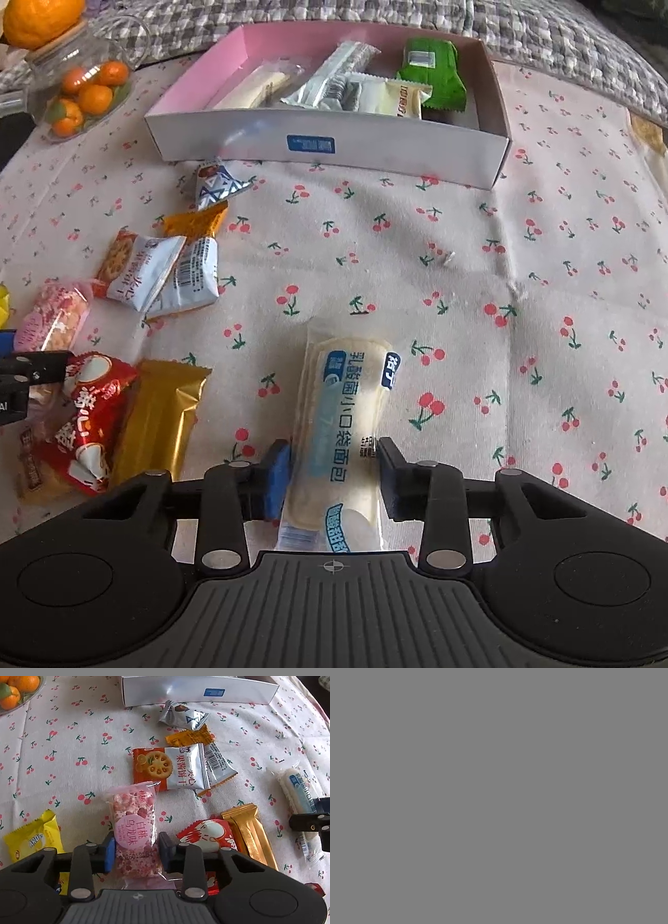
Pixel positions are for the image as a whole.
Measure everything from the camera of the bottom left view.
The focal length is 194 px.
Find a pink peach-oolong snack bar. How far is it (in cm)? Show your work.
Position in the image: (135, 828)
Endpoints: (130, 785), (138, 877)
Span in pixels = √((138 − 130)² + (877 − 785)²) = 92 px
Real span ≈ 7.1 cm
Distance = focal length × real span ÷ span in pixels = 194 × 7.1 ÷ 92 = 15.0 cm
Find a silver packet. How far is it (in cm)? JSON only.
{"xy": [182, 716], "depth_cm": 20.3}
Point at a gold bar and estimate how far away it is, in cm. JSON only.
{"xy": [248, 833], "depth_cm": 14.8}
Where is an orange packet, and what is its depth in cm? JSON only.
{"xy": [189, 737], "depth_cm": 19.8}
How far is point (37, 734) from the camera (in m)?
0.229
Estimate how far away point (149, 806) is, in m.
0.147
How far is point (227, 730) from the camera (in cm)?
21.4
